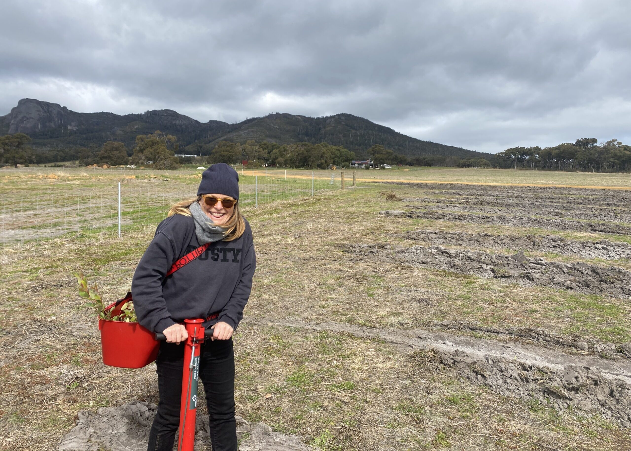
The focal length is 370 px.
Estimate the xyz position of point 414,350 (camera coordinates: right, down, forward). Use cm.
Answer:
(98, 124, 368)

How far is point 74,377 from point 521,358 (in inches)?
159

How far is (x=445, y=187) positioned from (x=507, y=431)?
28.7 m

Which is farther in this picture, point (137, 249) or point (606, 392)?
point (137, 249)

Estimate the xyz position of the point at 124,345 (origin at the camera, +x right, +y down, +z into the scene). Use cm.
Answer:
(-93, 58, 181)

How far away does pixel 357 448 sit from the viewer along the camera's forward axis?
242 centimetres

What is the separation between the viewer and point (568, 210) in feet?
50.7

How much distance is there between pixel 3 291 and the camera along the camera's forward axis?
203 inches

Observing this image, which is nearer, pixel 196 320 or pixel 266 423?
pixel 196 320

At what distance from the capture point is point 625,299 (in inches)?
205

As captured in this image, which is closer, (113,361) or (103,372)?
(113,361)

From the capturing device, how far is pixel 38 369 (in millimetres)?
3270

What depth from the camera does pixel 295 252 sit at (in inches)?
306

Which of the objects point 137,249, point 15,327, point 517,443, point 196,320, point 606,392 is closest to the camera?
point 196,320

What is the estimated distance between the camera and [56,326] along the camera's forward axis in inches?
162

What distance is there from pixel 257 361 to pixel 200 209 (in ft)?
6.83

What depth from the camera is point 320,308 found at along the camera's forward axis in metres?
4.82

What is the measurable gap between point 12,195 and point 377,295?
2028cm

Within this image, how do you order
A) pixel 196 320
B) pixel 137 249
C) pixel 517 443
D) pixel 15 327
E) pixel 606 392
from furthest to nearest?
pixel 137 249 → pixel 15 327 → pixel 606 392 → pixel 517 443 → pixel 196 320

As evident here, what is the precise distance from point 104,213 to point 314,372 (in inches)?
512

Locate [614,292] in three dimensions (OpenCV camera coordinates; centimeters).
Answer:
(440, 98, 546)

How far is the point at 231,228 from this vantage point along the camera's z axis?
196cm

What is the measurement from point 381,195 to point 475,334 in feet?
58.1
